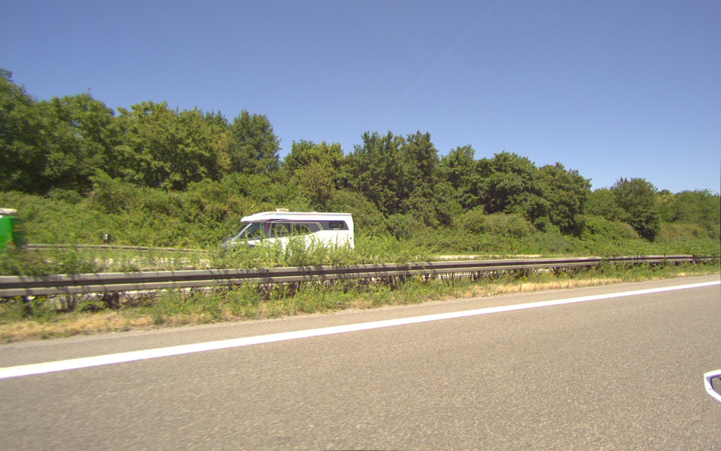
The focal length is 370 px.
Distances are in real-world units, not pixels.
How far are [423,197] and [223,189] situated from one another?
22.1 m

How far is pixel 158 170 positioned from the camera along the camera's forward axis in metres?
32.0

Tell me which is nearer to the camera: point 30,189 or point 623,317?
point 623,317

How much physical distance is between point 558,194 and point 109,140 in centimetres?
5314

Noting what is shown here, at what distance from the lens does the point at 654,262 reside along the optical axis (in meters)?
16.3

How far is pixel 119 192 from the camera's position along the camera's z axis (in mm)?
26975

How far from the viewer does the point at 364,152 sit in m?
39.3

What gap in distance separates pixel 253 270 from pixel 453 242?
112ft

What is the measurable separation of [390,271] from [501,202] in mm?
46887

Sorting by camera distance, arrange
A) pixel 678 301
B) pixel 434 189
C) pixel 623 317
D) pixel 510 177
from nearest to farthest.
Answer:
pixel 623 317, pixel 678 301, pixel 434 189, pixel 510 177

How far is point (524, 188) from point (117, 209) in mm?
46540

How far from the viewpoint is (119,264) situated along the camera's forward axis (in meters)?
6.31

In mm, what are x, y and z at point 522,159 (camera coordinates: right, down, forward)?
(22811, -9466, 53132)

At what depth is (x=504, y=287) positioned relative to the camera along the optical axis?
32.3 ft

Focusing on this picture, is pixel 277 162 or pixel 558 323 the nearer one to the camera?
pixel 558 323

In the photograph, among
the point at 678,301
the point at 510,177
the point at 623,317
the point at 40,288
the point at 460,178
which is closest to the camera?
the point at 40,288

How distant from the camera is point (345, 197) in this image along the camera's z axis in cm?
3679

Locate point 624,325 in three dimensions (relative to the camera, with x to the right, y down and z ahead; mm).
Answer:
(4241, 1520, 5997)

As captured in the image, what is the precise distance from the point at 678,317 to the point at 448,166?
4297 centimetres

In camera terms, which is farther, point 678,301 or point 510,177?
point 510,177

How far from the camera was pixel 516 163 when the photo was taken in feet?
166

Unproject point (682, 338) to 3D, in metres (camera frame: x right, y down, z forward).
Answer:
(4.59, 1.52, 5.32)

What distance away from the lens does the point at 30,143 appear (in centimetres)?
2556
